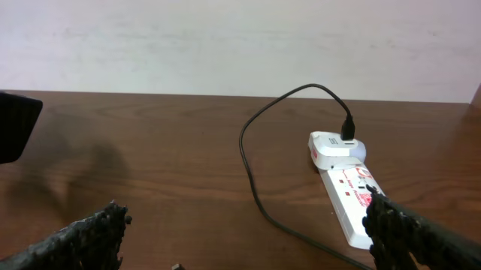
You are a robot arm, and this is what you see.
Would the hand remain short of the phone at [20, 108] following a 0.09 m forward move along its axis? yes
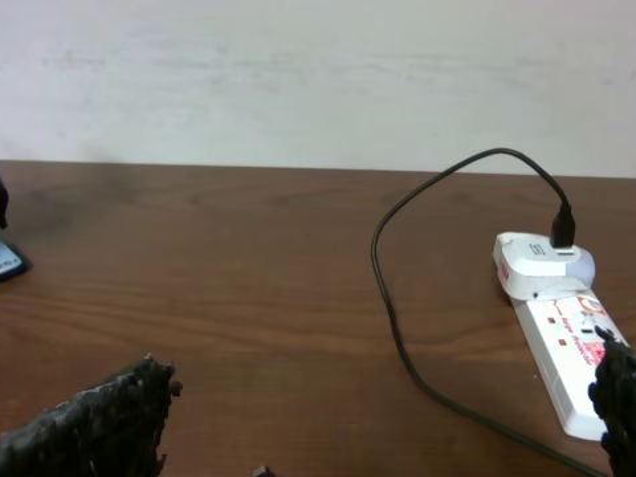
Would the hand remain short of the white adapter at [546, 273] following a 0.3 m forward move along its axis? no
